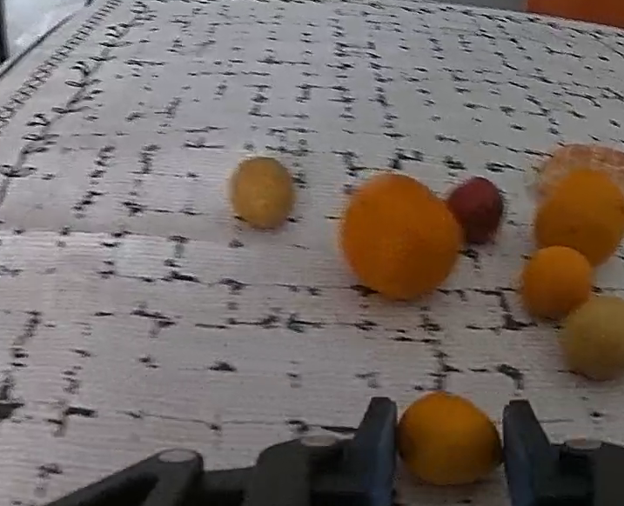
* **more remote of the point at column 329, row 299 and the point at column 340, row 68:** the point at column 340, row 68
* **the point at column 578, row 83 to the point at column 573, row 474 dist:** 35.9 centimeters
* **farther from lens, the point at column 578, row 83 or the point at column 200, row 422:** the point at column 578, row 83
